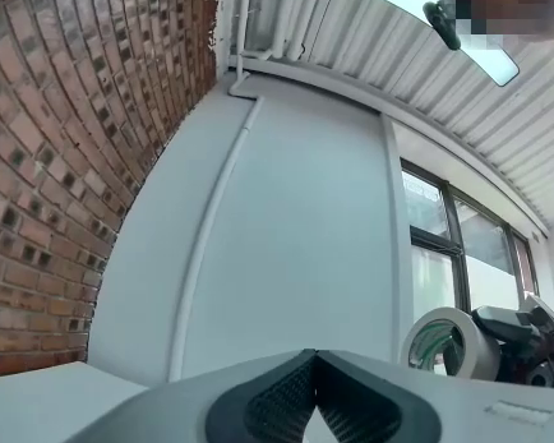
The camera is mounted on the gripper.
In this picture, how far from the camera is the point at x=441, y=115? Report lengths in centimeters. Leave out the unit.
138.2
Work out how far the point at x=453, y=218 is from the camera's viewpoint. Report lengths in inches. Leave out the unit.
56.3
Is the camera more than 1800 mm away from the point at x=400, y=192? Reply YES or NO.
NO
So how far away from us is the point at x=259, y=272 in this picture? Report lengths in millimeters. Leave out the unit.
739
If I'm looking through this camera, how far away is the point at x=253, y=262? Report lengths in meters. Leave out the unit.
0.756
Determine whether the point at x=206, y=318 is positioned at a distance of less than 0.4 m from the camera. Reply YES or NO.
NO
